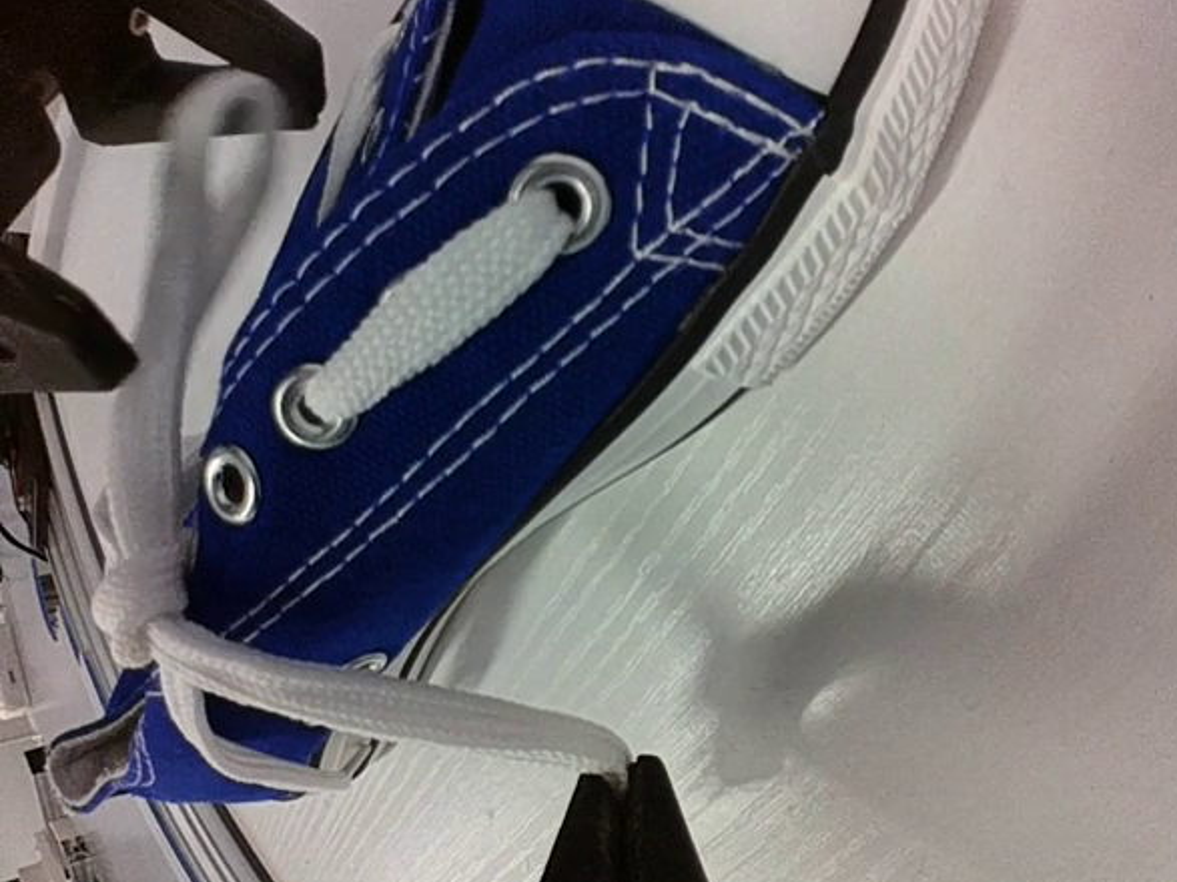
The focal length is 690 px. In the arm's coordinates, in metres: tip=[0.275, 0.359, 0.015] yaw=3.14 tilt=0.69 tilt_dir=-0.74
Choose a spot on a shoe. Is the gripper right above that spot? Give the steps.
Shoe: at (598, 195)
Where the gripper would land: (695, 733)
Offset right in the picture ≈ 0.012 m (as if seen from straight overhead; perspective puts the point's pixel left of the landing spot)
Offset up in the picture ≈ 0.074 m
Picture right, in the arm's axes = (cos(yaw), sin(yaw)) = (cos(3.14), sin(3.14)) = (-1.000, 0.002)
Picture up, in the arm's axes = (-sin(yaw), cos(yaw)) = (-0.002, -1.000)
Move = offset right × picture right + offset up × picture up = 0.012 × (-1.000, 0.002) + 0.074 × (-0.002, -1.000) = (-0.012, -0.074) m
Target = tip + move = (0.275, 0.359) + (-0.012, -0.074) = (0.263, 0.285) m
Distance to move = √((-0.012)² + (-0.074)²) = 0.075 m
Lined up (within 0.02 m)? 0.075 ≥ 0.02, so no
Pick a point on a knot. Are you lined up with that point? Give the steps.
Knot: at (141, 590)
Where the gripper would land: (695, 733)
Offset right in the picture ≈ -0.044 m
Offset up in the picture ≈ 0.033 m
Picture right, in the arm's axes = (cos(yaw), sin(yaw)) = (cos(3.14), sin(3.14)) = (-1.000, 0.002)
Picture up, in the arm's axes = (-sin(yaw), cos(yaw)) = (-0.002, -1.000)
Move = offset right × picture right + offset up × picture up = -0.044 × (-1.000, 0.002) + 0.033 × (-0.002, -1.000) = (0.044, -0.033) m
Target = tip + move = (0.275, 0.359) + (0.044, -0.033) = (0.319, 0.326) m
Distance to move = √(0.044² + (-0.033)²) = 0.055 m
Lined up (within 0.02 m)? 0.055 ≥ 0.02, so no
